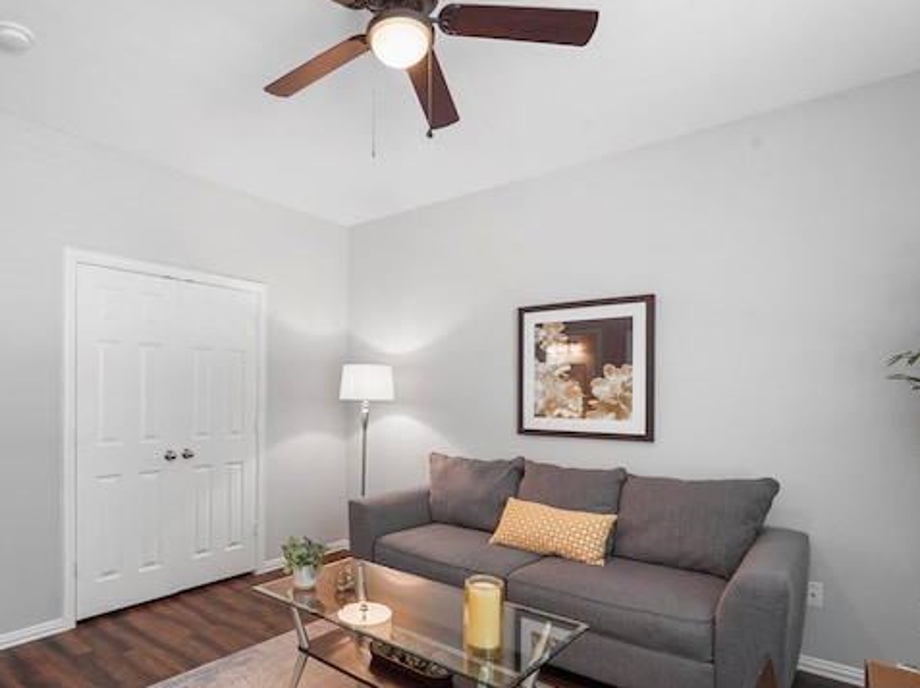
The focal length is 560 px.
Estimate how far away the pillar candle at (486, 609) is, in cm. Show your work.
Opposite edges: (484, 574), (484, 653)
Real size ≈ 25.9 cm
Apparent size = 653 - 574 = 79 px
Distance = focal length · real size / apparent size = 560 · 25.9 / 79 = 183.6 cm
